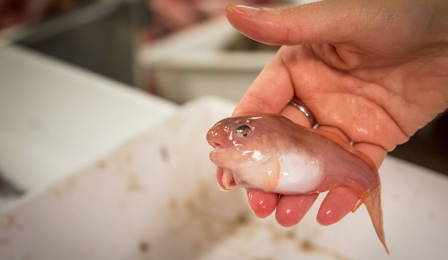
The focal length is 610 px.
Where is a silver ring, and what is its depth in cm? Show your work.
Pixel: (304, 110)
Edge pixels: (292, 98), (316, 123)
Size in pixels = sqrt((316 - 292)**2 + (123 - 98)**2) = 35 px
Actual size ~ 1.8 cm
Distance = focal length * actual size / size in pixels = 610 * 1.8 / 35 = 31.4 cm
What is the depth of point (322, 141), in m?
0.278
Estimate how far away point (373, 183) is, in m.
0.282
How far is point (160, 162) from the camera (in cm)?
40.8
